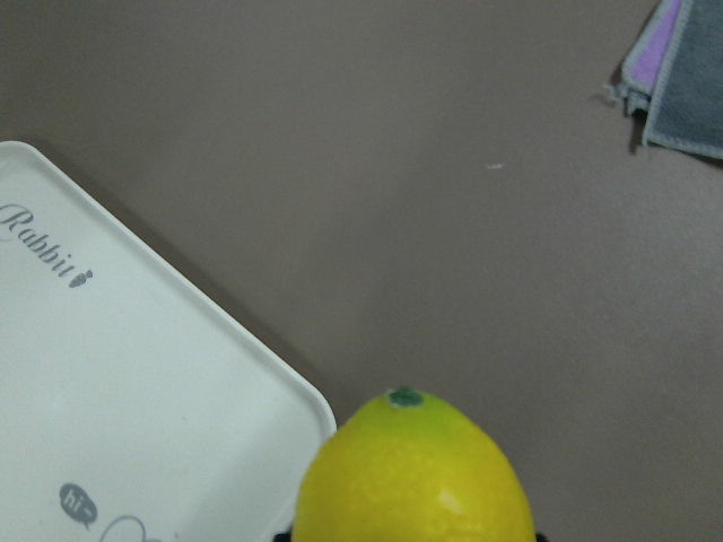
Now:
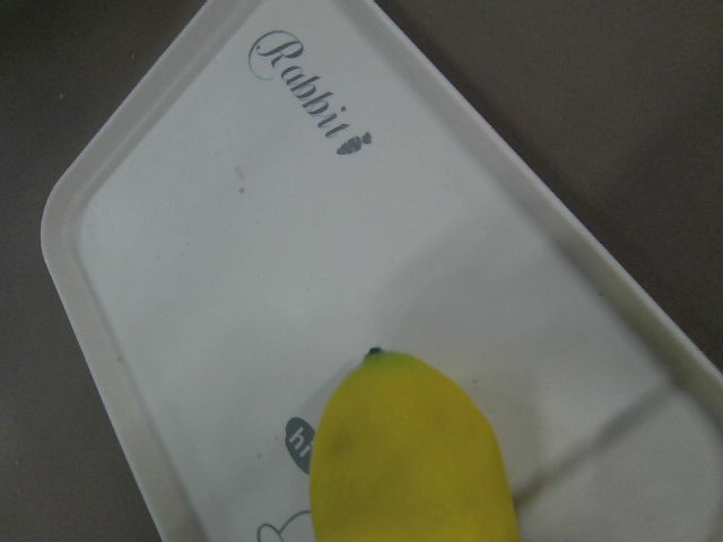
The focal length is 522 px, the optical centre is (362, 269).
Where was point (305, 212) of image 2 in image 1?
[50, 334]
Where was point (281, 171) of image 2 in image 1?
[27, 306]
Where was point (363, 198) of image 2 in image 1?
[92, 317]
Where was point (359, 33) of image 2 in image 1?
[74, 202]
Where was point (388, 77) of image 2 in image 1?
[99, 231]
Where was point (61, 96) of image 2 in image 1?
out of view
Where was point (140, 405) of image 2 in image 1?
out of view
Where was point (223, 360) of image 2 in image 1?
out of view
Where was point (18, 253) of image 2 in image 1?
out of view
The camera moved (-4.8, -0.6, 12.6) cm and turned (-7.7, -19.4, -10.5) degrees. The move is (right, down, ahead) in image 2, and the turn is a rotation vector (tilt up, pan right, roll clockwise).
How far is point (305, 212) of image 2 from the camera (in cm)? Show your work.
Same point in image 1: (50, 334)
Lens distortion: small
Corrected for the turn = (50, 334) rotated by (7.7, 19.4, 10.5) degrees = (256, 224)
Shift in x = 256 - 305 = -49 px
Pixels from centre = 256 - 362 = -106 px
Depth = (focal length * move right - pixels from centre * move ahead) / shift = (522 * (-4.8) - (-106) * 12.6) / (-49) = (-2505.6 - (-1335.6)) / (-49) = -1170 / (-49) = 23.9 cm
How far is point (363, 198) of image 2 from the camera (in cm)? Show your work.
Same point in image 1: (92, 317)
Lens distortion: small
Corrected for the turn = (92, 317) rotated by (7.7, 19.4, 10.5) degrees = (291, 215)
Shift in x = 291 - 363 = -72 px
Pixels from centre = 291 - 362 = -71 px
Depth = (focal length * move right - pixels from centre * move ahead) / shift = (522 * (-4.8) - (-71) * 12.6) / (-72) = (-2505.6 - (-894.6)) / (-72) = -1611 / (-72) = 22.4 cm
